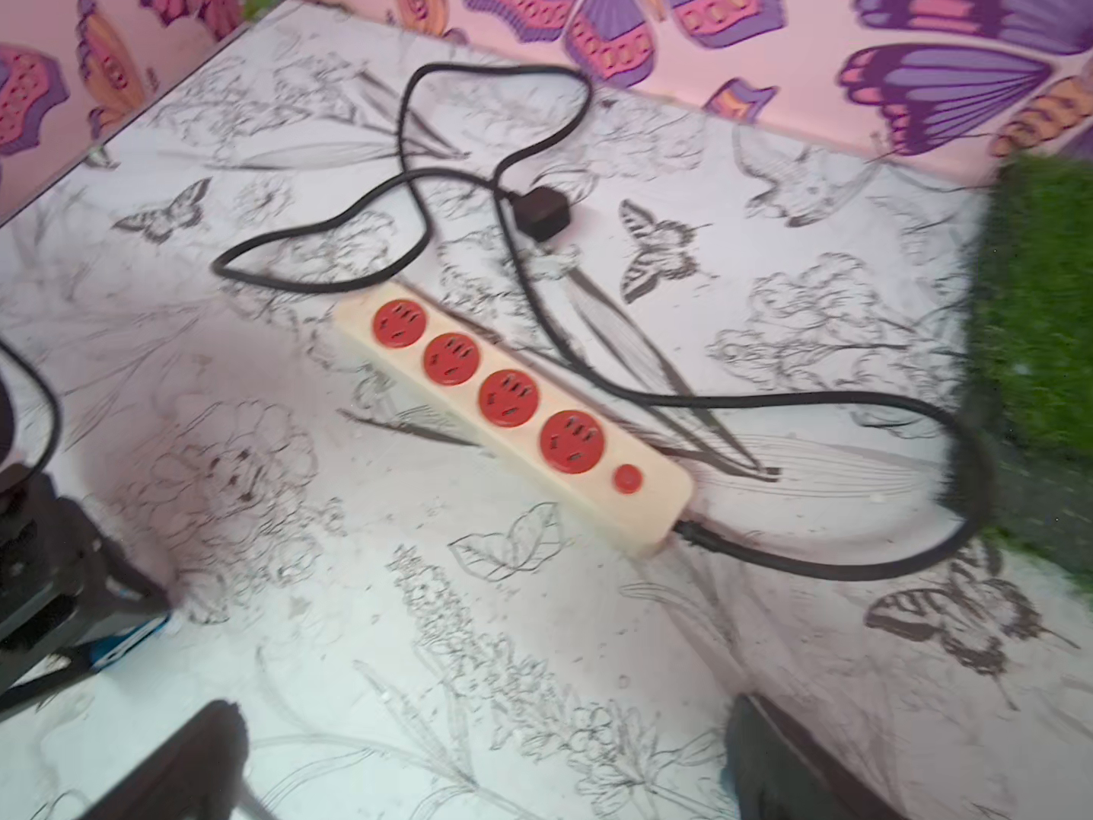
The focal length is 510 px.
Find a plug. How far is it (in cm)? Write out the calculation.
Pixel: (540, 209)
Edges: (516, 225), (567, 201)
Apparent size = sqrt((567 - 516)^2 + (225 - 201)^2) = 56 px
Real size: about 3.8 cm
Distance = focal length * real size / apparent size = 510 * 3.8 / 56 = 34.6 cm
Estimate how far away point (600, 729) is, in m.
0.251
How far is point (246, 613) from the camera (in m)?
0.291
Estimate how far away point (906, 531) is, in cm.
27.8
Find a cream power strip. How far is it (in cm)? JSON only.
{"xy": [606, 473], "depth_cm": 27.7}
